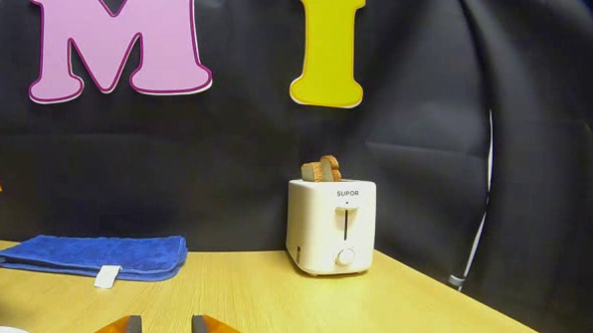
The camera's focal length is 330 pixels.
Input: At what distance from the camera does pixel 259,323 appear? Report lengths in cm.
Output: 34.2
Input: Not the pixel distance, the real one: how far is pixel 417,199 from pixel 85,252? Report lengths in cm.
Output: 72.7
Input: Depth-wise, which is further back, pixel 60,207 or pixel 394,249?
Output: pixel 394,249
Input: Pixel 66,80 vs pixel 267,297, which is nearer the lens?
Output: pixel 267,297
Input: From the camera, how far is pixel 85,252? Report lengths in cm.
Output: 49.4
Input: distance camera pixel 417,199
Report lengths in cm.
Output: 70.2
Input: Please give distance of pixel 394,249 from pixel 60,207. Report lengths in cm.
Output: 78.1
